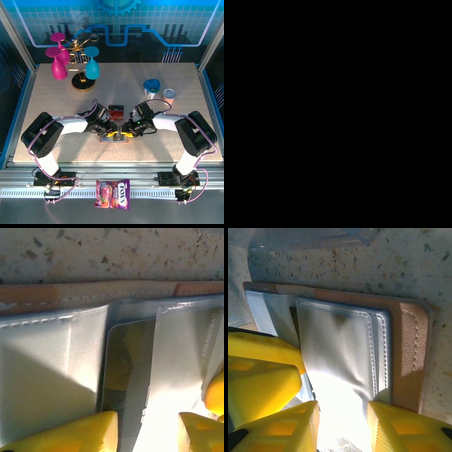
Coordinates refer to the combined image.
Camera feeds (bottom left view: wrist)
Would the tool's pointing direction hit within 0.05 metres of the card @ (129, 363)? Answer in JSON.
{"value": true}
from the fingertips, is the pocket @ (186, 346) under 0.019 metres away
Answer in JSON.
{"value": false}
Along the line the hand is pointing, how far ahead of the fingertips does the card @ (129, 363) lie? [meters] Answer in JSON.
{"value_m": 0.006}
